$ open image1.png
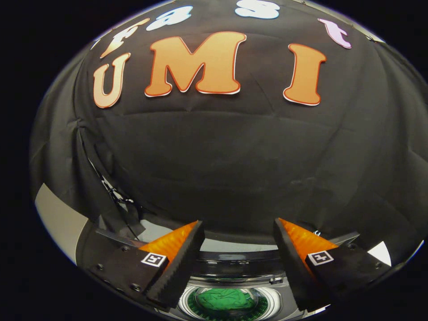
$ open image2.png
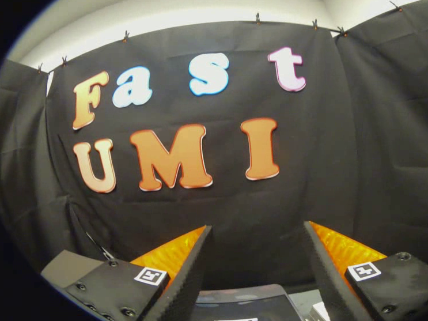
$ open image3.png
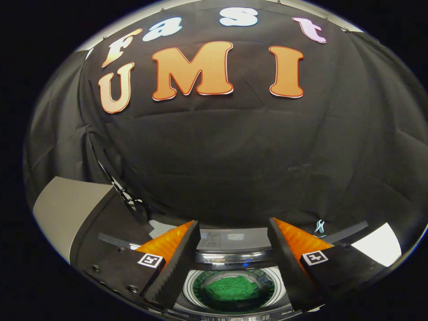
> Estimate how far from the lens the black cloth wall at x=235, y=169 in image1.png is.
about 63.5 centimetres
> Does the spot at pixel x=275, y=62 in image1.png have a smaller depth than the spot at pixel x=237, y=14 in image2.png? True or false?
true
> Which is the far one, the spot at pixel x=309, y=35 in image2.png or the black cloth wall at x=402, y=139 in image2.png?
the spot at pixel x=309, y=35 in image2.png
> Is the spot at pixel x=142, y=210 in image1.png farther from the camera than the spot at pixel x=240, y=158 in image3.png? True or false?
true
